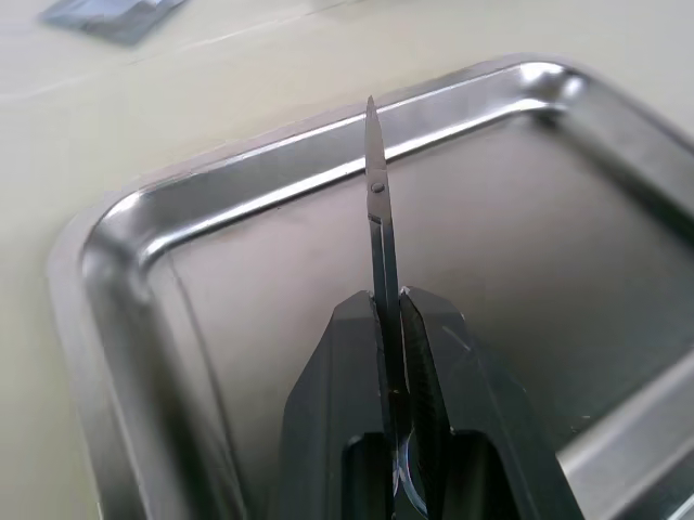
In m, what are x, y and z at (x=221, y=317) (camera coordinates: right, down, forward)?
(-0.059, 0.028, 0.198)

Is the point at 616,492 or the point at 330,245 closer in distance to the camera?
the point at 616,492

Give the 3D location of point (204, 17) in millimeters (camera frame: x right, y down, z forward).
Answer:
(-126, -210, 370)

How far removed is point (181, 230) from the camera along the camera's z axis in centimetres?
21.0

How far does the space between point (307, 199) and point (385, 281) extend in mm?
152

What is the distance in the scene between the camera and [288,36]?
34.9cm

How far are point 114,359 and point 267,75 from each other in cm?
23.2

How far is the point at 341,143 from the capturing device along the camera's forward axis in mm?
239

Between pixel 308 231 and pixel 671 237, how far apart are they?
19.9 cm

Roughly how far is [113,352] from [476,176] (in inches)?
8.33

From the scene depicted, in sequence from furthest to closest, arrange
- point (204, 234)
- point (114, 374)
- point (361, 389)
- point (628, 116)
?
1. point (628, 116)
2. point (204, 234)
3. point (114, 374)
4. point (361, 389)

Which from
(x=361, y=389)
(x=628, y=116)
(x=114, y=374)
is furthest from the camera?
(x=628, y=116)

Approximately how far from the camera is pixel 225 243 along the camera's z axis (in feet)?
0.725

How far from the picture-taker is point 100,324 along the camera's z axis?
0.562ft

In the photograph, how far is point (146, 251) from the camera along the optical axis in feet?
0.648

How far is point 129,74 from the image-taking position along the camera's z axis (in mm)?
316

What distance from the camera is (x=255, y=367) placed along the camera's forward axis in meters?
0.183

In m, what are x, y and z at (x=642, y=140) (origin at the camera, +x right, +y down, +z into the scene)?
(0.176, -0.070, 0.253)

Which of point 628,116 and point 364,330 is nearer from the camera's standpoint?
point 364,330

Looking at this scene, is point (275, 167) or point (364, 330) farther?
point (275, 167)

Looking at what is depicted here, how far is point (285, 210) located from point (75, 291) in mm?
106

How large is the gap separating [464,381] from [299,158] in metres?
0.187

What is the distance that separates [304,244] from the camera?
0.734 ft
